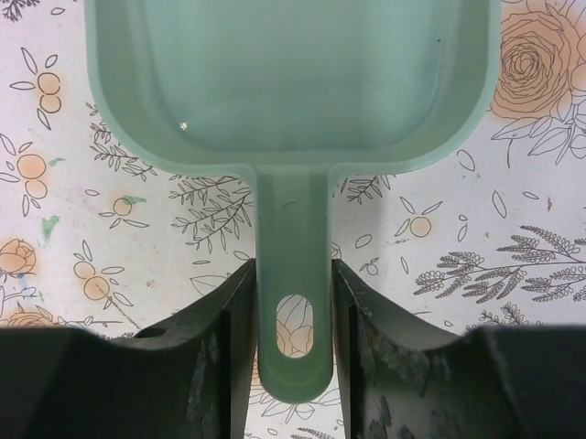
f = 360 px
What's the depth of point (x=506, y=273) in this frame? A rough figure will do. 160 millimeters
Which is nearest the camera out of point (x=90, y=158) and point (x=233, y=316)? point (x=233, y=316)
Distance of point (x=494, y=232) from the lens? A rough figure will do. 157 millimeters
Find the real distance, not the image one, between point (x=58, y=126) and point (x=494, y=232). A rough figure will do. 195 millimeters
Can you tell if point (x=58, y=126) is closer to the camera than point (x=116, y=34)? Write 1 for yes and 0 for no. 0
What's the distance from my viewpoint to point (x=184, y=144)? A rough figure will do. 144 millimeters
